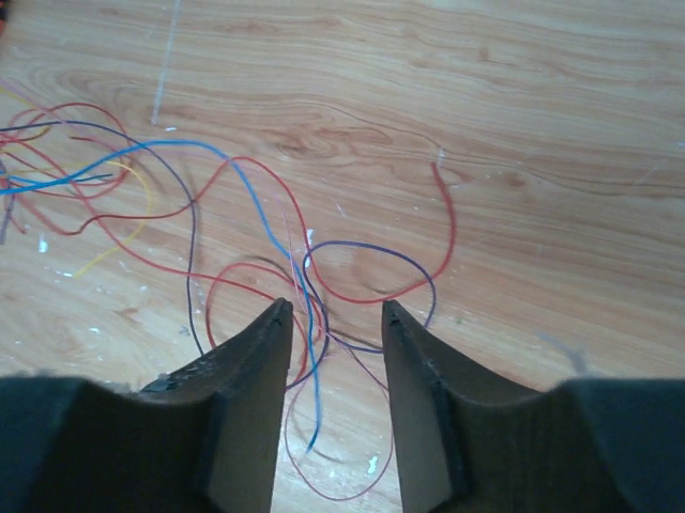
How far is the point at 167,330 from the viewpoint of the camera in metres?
0.311

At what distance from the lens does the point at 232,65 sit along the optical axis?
1.047ft

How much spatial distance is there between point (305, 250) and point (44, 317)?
0.812 ft

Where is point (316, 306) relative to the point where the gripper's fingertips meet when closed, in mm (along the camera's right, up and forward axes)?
(-9, -15, 127)

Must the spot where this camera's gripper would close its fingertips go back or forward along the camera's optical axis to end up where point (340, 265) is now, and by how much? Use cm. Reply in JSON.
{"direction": "forward", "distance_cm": 12.4}

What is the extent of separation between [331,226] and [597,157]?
162 mm

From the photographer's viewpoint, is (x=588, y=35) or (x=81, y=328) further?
(x=81, y=328)

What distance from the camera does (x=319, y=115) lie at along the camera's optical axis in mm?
290

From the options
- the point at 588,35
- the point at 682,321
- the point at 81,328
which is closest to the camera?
the point at 682,321

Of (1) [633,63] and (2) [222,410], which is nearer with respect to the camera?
(2) [222,410]

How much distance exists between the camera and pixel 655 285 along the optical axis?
21.6 cm

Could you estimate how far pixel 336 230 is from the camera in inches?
10.90

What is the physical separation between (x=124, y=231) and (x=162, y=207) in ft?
0.133

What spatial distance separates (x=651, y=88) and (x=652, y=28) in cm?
3.5

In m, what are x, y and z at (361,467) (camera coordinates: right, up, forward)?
(0.013, -0.132, 0.254)

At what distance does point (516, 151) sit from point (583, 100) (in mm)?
45

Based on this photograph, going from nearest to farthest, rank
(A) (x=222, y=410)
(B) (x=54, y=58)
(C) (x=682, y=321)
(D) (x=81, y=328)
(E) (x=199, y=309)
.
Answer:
(A) (x=222, y=410), (C) (x=682, y=321), (E) (x=199, y=309), (D) (x=81, y=328), (B) (x=54, y=58)

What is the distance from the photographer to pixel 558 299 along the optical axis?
230 millimetres

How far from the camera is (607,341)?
0.220 meters

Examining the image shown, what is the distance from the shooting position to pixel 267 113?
0.998ft

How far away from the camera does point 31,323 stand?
35.7cm

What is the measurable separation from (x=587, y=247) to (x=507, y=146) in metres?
0.073

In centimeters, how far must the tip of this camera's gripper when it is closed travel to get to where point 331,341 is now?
12.6

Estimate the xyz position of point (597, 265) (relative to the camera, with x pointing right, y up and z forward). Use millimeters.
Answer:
(141, -6, 226)

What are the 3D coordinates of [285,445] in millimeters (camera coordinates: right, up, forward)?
(-36, -126, 272)

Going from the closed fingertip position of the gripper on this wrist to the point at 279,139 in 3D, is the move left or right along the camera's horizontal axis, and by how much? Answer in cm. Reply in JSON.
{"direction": "left", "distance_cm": 3.6}

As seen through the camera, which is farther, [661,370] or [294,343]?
[294,343]
